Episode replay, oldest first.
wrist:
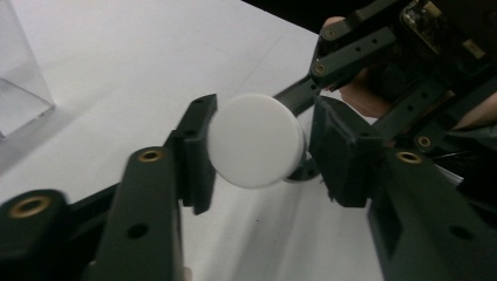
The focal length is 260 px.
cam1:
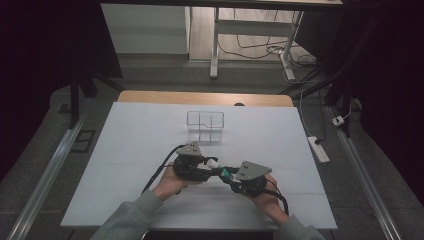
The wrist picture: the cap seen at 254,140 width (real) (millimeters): 34
